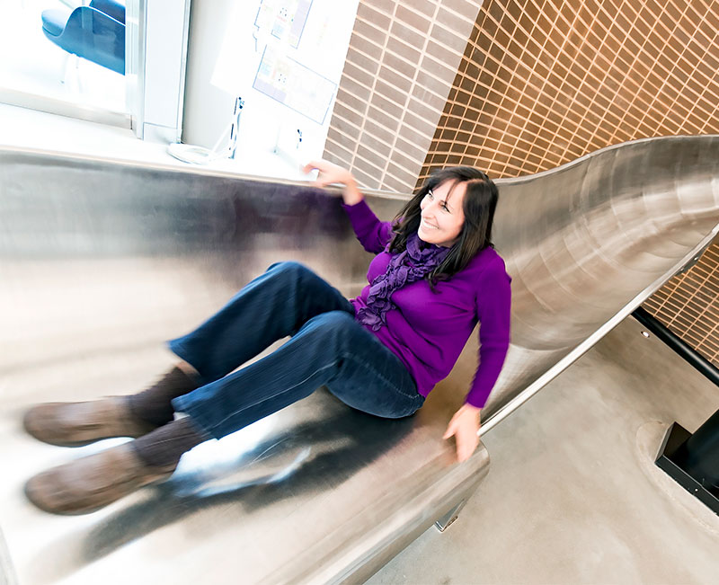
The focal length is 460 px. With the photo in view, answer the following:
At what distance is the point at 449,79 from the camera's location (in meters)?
2.15

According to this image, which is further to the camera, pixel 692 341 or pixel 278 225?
pixel 692 341

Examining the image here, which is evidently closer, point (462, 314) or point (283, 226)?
point (462, 314)

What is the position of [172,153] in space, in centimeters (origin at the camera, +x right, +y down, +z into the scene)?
(-148, -110, 365)

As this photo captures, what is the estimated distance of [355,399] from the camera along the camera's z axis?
124 cm

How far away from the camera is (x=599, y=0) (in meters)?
2.78

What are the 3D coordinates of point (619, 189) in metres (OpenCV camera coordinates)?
(1.86, -0.74, 3.30)

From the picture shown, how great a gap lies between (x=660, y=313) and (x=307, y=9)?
11.2ft

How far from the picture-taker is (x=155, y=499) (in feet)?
3.15

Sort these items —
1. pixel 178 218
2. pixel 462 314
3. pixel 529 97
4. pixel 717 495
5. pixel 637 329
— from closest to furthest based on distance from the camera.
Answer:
pixel 462 314 → pixel 178 218 → pixel 717 495 → pixel 529 97 → pixel 637 329

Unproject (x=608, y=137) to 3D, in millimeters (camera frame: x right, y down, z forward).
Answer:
(1929, -1195, 3570)

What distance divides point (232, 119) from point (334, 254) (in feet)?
7.76

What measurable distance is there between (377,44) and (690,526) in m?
2.53

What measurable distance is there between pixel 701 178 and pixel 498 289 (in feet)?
10.6

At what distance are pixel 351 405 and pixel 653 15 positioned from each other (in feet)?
11.5

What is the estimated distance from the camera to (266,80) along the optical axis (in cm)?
280

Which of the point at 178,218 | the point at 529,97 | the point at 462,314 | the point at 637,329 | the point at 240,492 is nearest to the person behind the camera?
the point at 240,492

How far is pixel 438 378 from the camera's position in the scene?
134 cm

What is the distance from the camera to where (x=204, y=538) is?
0.93m

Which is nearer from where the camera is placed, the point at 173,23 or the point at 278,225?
the point at 278,225

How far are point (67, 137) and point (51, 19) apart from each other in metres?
0.84

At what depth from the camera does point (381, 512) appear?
3.59ft

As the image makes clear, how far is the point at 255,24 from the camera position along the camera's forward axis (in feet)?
9.00
